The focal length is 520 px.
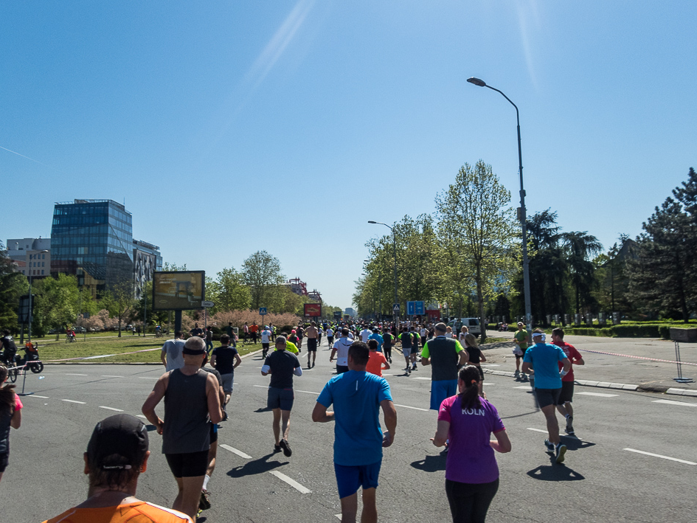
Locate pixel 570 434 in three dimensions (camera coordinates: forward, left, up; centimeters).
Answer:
(883, -376, -292)

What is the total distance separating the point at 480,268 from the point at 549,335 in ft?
33.8

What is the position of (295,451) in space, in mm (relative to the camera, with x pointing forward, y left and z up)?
(8042, 808, -2894)

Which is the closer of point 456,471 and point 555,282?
point 456,471

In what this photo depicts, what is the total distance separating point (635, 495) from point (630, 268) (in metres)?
56.7

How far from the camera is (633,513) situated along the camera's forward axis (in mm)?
5175

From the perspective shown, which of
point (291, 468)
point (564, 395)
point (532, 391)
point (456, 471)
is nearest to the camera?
point (456, 471)

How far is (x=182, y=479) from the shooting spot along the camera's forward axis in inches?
184

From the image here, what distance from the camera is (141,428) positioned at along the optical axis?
7.05ft

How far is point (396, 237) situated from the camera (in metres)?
64.8

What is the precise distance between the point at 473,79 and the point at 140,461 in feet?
68.9

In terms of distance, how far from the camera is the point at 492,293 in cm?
4059

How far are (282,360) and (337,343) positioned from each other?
22.0 ft

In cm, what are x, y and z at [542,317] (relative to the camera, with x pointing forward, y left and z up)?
(6946, -2591, -749)

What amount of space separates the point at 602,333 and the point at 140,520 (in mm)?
48592

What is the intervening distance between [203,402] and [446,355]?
4.40 m

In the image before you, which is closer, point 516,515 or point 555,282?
point 516,515

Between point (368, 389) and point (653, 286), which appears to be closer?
point (368, 389)

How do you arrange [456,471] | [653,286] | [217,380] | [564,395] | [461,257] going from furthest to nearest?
[653,286]
[461,257]
[564,395]
[217,380]
[456,471]

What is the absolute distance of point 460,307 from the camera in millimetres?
66210

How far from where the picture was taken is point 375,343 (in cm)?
1192

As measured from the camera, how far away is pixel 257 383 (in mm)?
17697

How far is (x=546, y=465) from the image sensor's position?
276 inches
